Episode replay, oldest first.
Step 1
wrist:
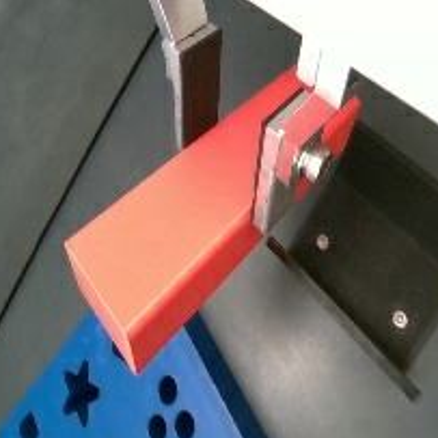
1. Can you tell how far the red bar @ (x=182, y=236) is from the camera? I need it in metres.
~0.139 m
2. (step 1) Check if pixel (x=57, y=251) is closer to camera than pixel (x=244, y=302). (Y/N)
N
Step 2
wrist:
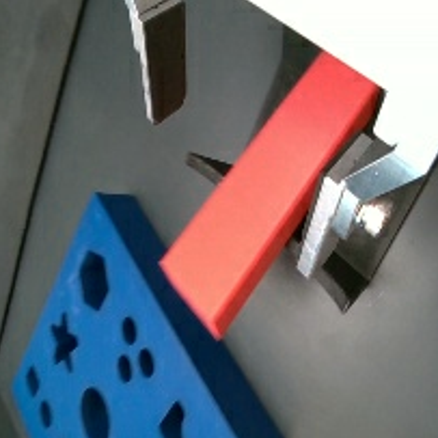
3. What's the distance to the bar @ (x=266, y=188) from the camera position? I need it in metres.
~0.190 m
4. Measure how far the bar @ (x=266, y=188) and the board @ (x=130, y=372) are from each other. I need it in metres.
~0.194 m
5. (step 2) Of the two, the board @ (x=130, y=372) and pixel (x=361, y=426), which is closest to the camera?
pixel (x=361, y=426)
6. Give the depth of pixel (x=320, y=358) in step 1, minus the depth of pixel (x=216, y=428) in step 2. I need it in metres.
0.054 m
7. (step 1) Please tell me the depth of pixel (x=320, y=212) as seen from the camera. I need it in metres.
~0.307 m
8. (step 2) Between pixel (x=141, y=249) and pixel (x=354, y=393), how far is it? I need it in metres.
~0.193 m
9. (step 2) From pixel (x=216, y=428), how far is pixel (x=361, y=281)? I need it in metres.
~0.127 m
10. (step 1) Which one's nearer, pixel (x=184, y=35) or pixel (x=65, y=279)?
pixel (x=184, y=35)
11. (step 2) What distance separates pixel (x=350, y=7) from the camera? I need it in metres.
~0.070 m
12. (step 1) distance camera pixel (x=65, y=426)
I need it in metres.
~0.313 m
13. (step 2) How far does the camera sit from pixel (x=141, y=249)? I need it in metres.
~0.302 m
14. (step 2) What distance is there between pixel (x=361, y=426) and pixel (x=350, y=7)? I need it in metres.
~0.231 m
